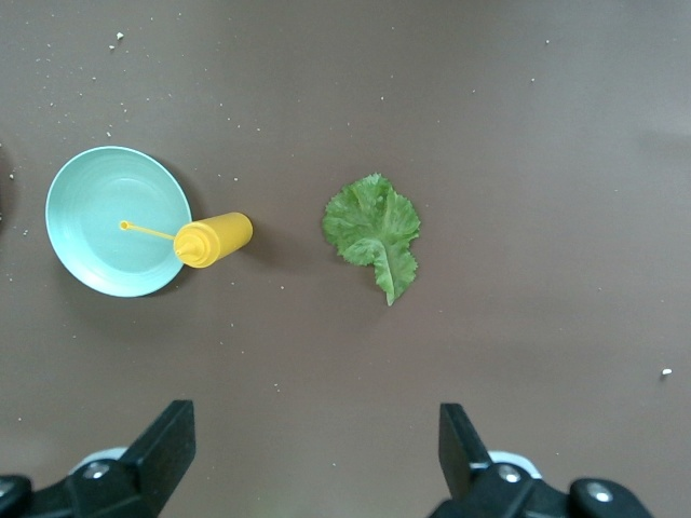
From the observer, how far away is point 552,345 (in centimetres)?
57.2

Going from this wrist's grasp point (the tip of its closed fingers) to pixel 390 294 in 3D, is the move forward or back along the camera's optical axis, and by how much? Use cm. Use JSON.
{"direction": "forward", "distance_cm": 39.5}

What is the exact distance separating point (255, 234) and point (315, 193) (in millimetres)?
99

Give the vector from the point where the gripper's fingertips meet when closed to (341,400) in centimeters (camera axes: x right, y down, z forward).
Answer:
(0.1, 14.2, 43.9)

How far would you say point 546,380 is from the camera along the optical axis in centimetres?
58.1

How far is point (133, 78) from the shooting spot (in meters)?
0.53

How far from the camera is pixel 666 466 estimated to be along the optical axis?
0.59m

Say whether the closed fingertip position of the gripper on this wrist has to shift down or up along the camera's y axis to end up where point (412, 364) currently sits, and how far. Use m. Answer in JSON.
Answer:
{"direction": "down", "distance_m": 0.085}

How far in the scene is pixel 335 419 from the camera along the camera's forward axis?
0.61 m

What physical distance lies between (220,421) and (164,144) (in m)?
0.40

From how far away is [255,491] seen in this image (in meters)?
0.64

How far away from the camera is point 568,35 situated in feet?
1.64

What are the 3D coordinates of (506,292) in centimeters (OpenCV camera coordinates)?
(21.3, 4.3, 56.1)

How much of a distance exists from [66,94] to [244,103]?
0.24m

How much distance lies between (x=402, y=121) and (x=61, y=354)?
23.26 inches

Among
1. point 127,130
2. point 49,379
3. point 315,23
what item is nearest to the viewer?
point 315,23

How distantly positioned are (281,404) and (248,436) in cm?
7.4

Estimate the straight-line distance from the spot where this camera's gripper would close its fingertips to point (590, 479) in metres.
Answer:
0.09

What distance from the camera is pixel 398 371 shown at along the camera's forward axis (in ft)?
1.94

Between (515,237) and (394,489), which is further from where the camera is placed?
(394,489)

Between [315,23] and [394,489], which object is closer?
[315,23]

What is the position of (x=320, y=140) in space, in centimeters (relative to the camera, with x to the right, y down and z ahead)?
(-3.6, -15.5, 53.7)

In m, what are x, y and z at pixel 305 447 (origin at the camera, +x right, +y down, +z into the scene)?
(-0.065, 0.278, 0.619)

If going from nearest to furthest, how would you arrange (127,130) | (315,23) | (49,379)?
(315,23) < (127,130) < (49,379)

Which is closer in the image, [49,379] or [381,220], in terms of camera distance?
[381,220]

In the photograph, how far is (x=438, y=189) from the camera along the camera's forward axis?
1.775 feet

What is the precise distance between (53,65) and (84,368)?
42.0cm
